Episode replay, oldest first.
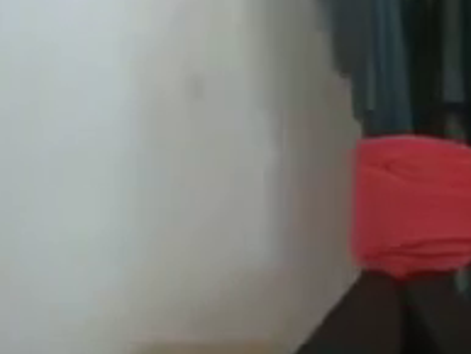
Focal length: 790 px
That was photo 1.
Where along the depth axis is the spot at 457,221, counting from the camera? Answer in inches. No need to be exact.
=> 4 inches
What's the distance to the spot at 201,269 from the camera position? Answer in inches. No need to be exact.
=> 5 inches
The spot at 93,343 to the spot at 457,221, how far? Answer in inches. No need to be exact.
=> 2 inches
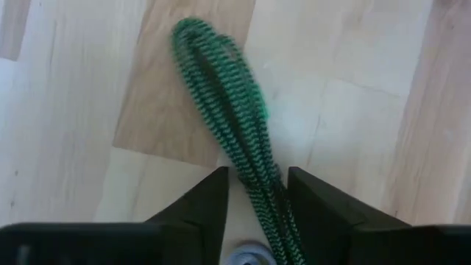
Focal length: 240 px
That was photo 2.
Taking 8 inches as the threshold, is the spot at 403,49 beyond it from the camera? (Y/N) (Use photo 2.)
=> N
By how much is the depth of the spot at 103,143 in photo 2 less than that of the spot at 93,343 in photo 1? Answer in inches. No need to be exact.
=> 1 inch
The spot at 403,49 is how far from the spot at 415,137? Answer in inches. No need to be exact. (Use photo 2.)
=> 2 inches
